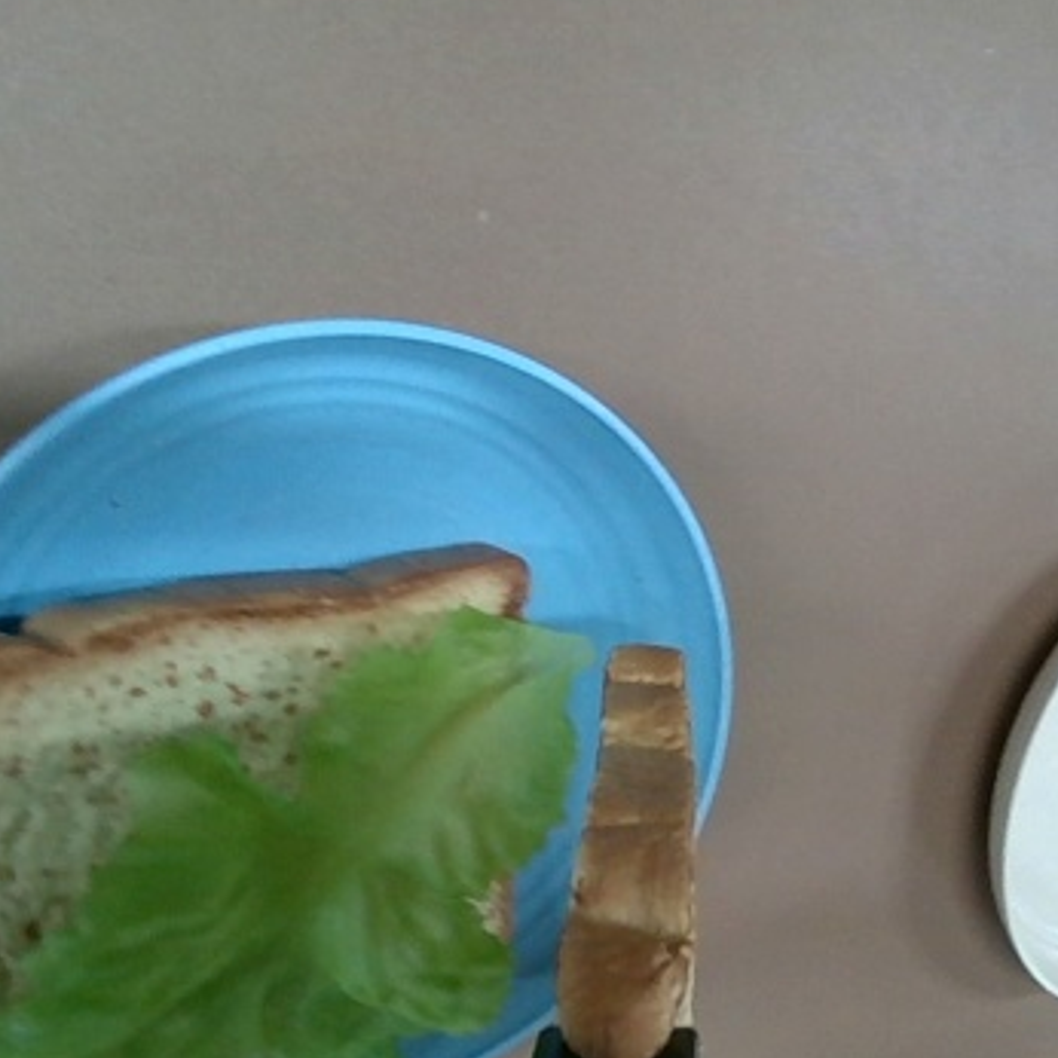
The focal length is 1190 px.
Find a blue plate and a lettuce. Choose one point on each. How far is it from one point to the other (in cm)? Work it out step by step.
Blue plate: at (307, 444), depth ≈ 26.4 cm
Lettuce: at (246, 964), depth ≈ 23.9 cm
Offset in the image plane ≈ 11.0 cm
Depth offset = 26.4 - 23.9 = 2.5 cm
Distance = sqrt(offset in the image plane^2 + depth offset^2) = sqrt(11.0^2 + 2.5^2) = 11.3 cm
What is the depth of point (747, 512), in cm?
34.3
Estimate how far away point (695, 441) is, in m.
0.327
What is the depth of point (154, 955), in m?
0.226
